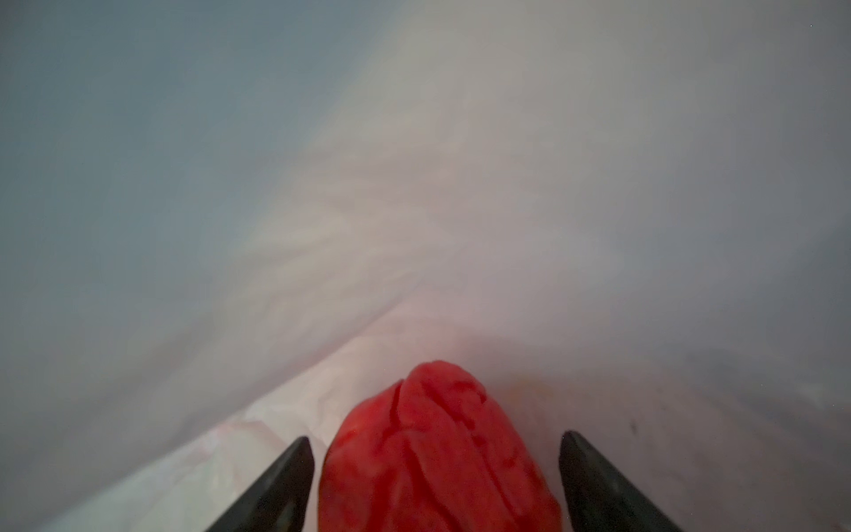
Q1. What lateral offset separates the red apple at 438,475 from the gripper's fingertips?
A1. 0.1 inches to the right.

